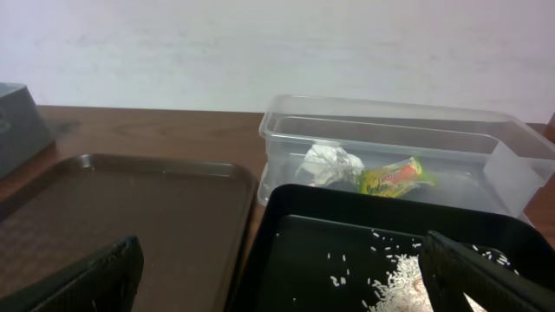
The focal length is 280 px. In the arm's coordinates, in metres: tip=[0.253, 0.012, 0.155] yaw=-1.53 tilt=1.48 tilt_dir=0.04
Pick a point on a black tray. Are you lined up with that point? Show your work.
Black tray: at (321, 221)
Going straight down, the gripper lands: below the image
Gap right in the image ~ 0.054 m
Gap up in the image ~ 0.190 m
Image right, in the arm's axes = (cos(yaw), sin(yaw)) = (cos(-1.53), sin(-1.53)) = (0.041, -0.999)
Image up, in the arm's axes = (-sin(yaw), cos(yaw)) = (0.999, 0.041)
Move = gap right * image right + gap up * image up = 0.054 * (0.041, -0.999) + 0.190 * (0.999, 0.041) = (0.192, -0.046) m
New position = tip + move = (0.253, 0.012) + (0.192, -0.046) = (0.445, -0.034) m
Length of the move = sqrt(0.192**2 + (-0.046)**2) = 0.197 m
Lined up (within 0.02 m)? 0.197 >= 0.02, so no
